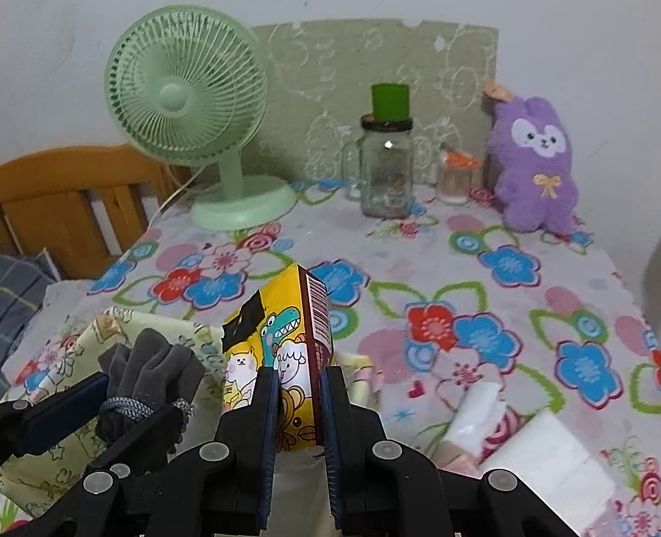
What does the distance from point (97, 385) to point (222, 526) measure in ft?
0.359

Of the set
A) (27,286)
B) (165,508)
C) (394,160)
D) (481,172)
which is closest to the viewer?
(165,508)

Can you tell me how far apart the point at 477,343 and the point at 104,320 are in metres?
0.322

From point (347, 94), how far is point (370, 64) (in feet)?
0.217

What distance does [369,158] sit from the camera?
49.0 centimetres

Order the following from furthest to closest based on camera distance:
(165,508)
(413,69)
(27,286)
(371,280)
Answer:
(27,286) → (413,69) → (371,280) → (165,508)

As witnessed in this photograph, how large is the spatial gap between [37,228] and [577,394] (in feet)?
3.895

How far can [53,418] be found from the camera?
0.358 ft

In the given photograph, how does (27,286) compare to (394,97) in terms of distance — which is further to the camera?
(27,286)

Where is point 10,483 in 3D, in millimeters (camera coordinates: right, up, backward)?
(-181, -123, -128)

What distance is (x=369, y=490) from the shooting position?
71 millimetres

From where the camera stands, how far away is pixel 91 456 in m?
0.209

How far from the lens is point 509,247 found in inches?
18.23

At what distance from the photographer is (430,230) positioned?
50.5 cm

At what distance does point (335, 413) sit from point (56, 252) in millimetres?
1066

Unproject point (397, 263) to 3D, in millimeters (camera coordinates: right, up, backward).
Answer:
(81, 6, -445)

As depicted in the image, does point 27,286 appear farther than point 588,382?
Yes

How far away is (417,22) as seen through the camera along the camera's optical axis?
48.5 cm

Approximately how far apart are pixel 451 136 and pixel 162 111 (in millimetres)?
453

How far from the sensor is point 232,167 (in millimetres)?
547

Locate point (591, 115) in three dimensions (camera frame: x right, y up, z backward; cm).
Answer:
(46.6, 27.1, -50.2)

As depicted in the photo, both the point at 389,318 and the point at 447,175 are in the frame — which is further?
the point at 447,175

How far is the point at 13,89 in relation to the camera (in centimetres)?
59.5
